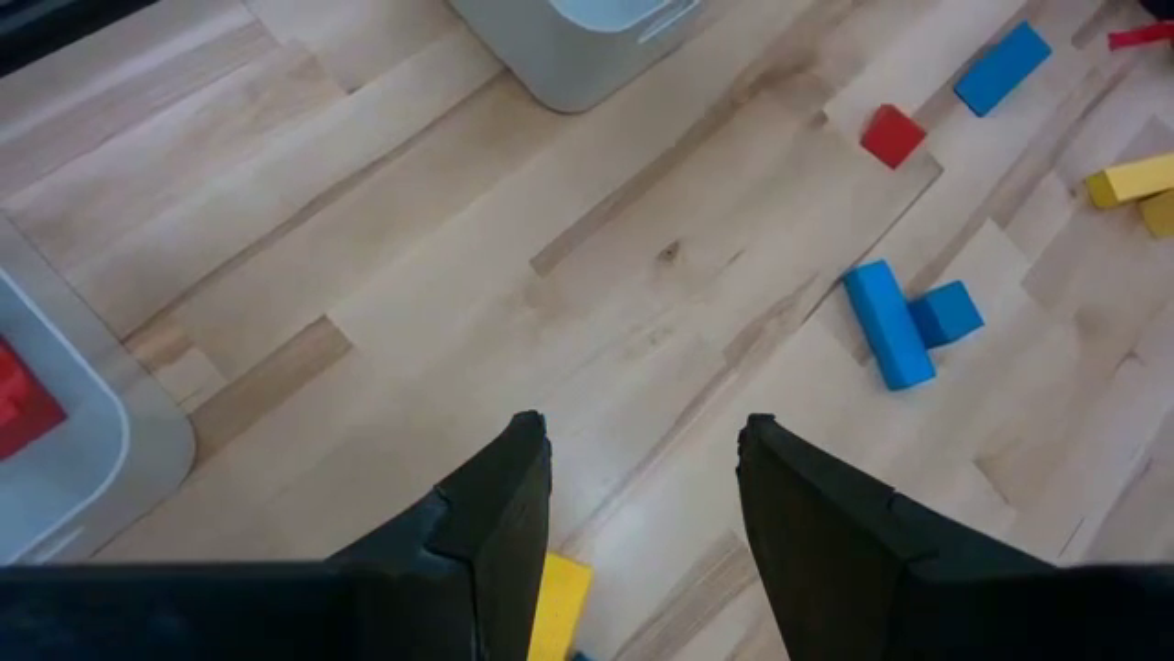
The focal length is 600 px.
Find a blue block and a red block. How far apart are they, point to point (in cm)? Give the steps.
Blue block: at (1009, 63), depth ~ 42.4 cm
Red block: at (894, 134), depth ~ 39.1 cm
Offset in the image plane ~ 12.0 cm
Depth offset = 42.4 - 39.1 = 3.3 cm
Distance = sqrt(offset in the image plane**2 + depth offset**2) = sqrt(12.0**2 + 3.3**2) = 12.4 cm
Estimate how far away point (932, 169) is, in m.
0.399
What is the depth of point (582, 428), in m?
0.308
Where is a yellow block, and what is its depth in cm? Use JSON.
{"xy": [564, 588], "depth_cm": 27.4}
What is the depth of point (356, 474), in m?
0.280
